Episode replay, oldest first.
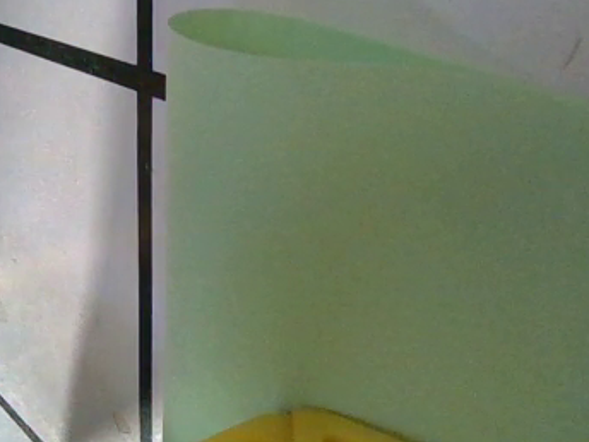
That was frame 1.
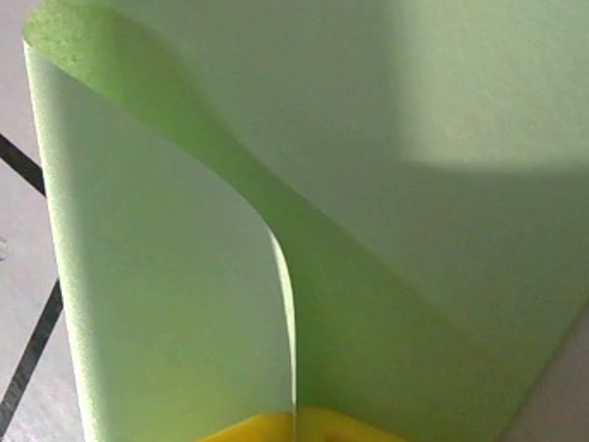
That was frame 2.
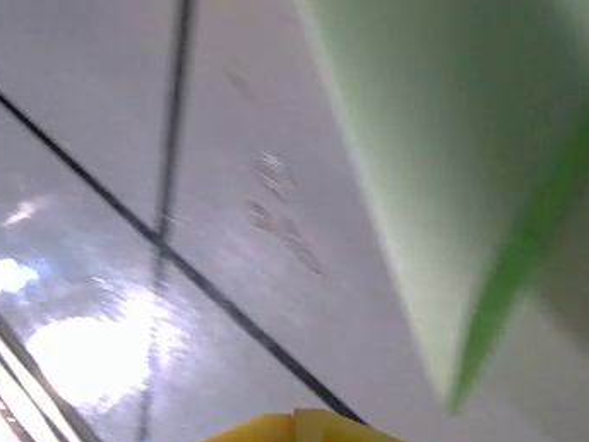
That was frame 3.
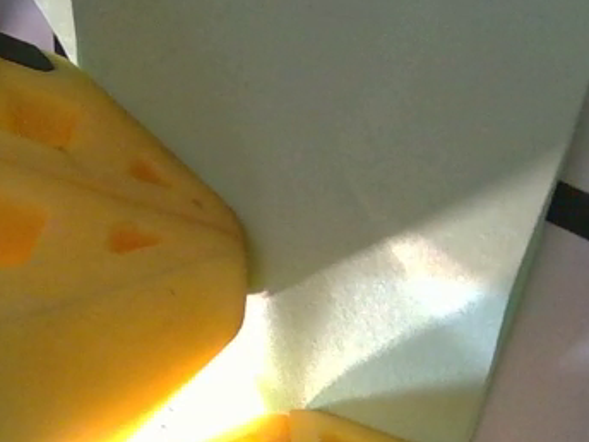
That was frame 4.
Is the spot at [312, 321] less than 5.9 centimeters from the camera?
No.
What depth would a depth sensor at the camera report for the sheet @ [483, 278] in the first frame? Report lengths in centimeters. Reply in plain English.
Measured from the camera, the sheet @ [483, 278] in the first frame is 6.7 centimeters away.
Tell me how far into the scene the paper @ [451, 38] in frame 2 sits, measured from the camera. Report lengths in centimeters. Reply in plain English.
From the lens, the paper @ [451, 38] in frame 2 is about 8.7 centimeters away.
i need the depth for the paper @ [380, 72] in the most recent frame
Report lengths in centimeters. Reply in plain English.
From where the picture was taken, the paper @ [380, 72] in the most recent frame is about 6.4 centimeters away.
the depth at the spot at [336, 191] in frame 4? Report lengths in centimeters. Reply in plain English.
The camera's distance to the spot at [336, 191] in frame 4 comes out to 7.3 centimeters.
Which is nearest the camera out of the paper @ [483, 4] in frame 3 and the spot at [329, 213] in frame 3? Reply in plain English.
Between the spot at [329, 213] in frame 3 and the paper @ [483, 4] in frame 3, the nearer to the camera turns out to be the paper @ [483, 4] in frame 3.
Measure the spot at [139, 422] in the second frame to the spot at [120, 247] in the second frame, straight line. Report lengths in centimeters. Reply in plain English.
The estimated distance from the spot at [120, 247] in the second frame to the spot at [139, 422] in the second frame is 2.8 centimeters.
